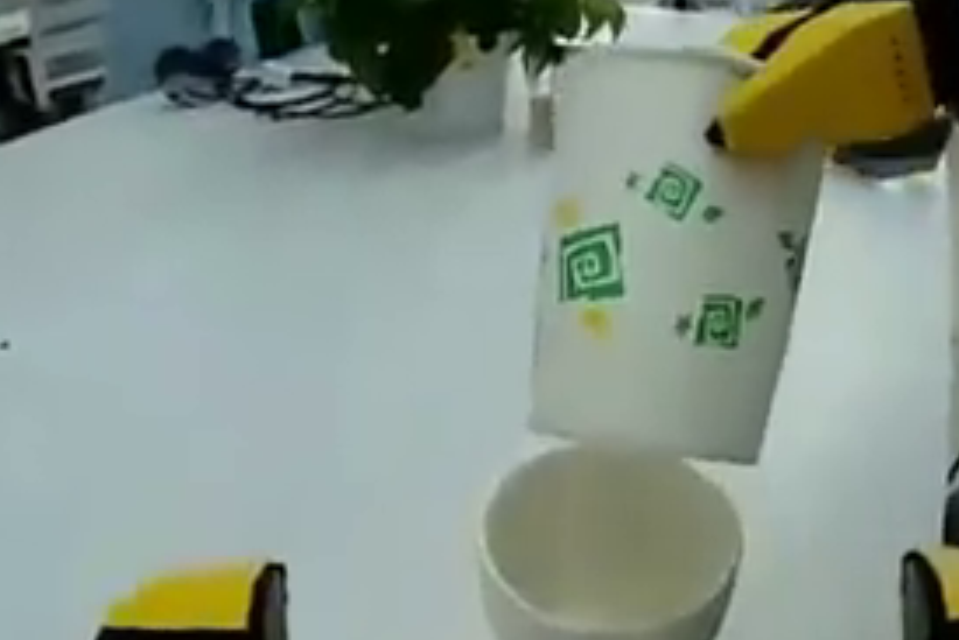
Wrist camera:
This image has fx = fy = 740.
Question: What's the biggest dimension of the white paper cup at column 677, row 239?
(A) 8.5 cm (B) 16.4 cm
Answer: A

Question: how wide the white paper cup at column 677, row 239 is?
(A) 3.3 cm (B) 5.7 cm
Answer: B

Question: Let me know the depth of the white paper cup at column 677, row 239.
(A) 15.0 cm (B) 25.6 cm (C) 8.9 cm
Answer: A

